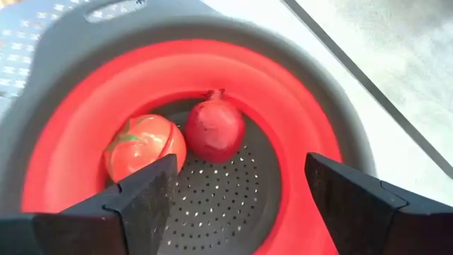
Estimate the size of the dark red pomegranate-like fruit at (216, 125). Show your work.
Actual span ~ 4.2 cm
Edge pixels: (200, 153), (230, 103)
Span in the image = sqrt((230 - 200)**2 + (153 - 103)**2) = 58 px
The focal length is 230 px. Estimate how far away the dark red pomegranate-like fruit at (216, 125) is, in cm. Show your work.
Depth = focal length * actual span / span in the image = 230 * 4.2 / 58 = 16.7 cm
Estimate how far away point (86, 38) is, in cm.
12.6
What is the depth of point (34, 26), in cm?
20.2
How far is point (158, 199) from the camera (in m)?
0.082
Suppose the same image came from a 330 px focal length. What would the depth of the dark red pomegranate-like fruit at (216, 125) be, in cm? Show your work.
Depth = focal length * actual span / span in the image = 330 * 4.2 / 58 = 23.9 cm
